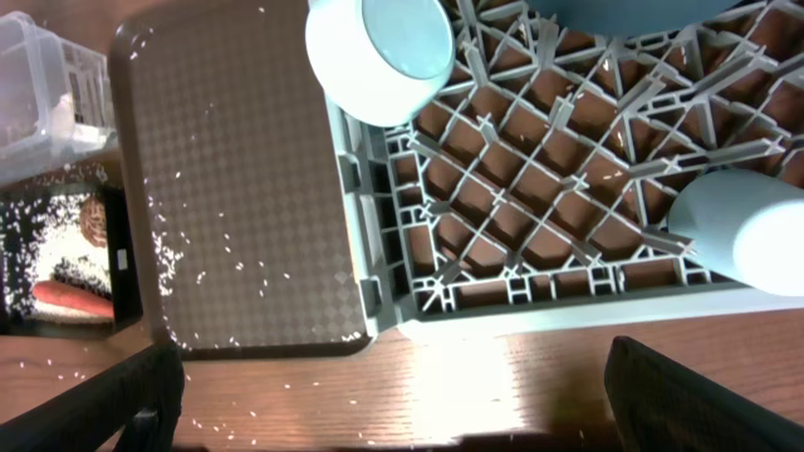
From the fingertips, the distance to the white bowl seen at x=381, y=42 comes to 10 in.
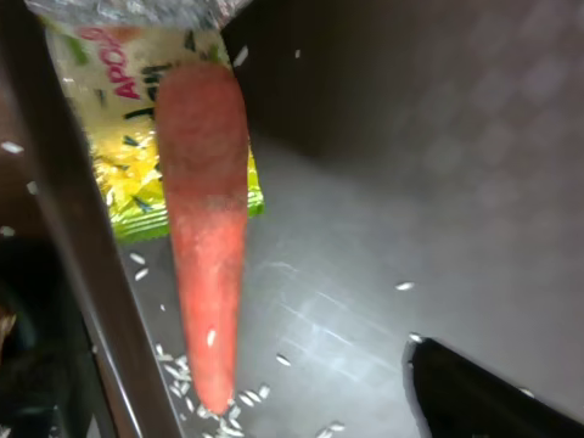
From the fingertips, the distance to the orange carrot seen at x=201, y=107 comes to 3 in.
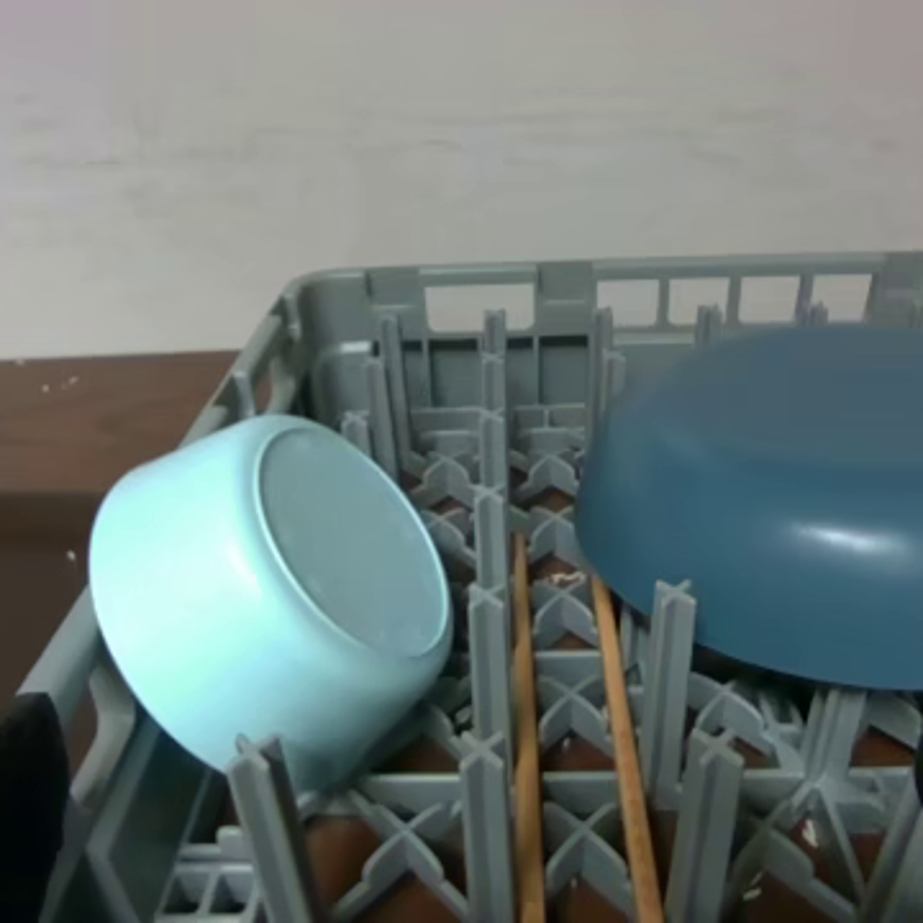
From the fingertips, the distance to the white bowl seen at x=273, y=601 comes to 5 in.
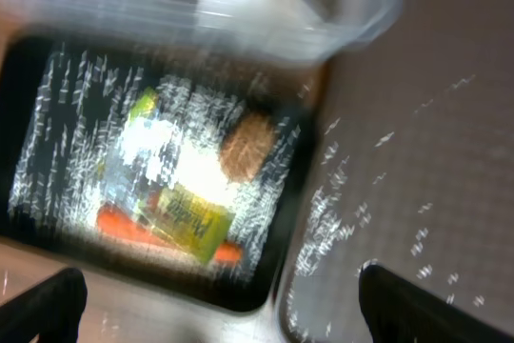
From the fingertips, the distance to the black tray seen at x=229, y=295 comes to 8 in.
